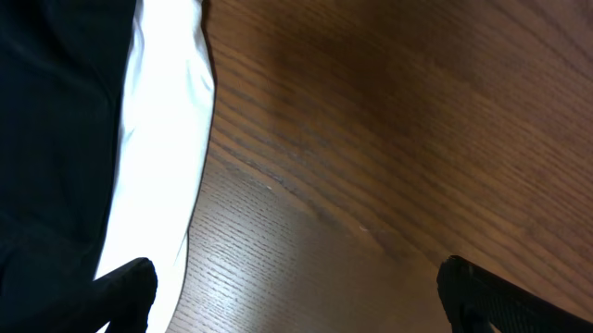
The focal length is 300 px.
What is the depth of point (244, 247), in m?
0.234
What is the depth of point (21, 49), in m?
0.189
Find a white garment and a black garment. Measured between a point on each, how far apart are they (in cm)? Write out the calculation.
White garment: pixel (168, 104), depth: about 21.1 cm
Black garment: pixel (65, 36), depth: about 19.2 cm
Offset in the image plane: about 7.2 cm
Depth offset = 21.1 - 19.2 = 1.9 cm
Distance = sqrt(offset in the image plane^2 + depth offset^2) = sqrt(7.2^2 + 1.9^2) = 7.4 cm
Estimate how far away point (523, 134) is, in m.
0.229
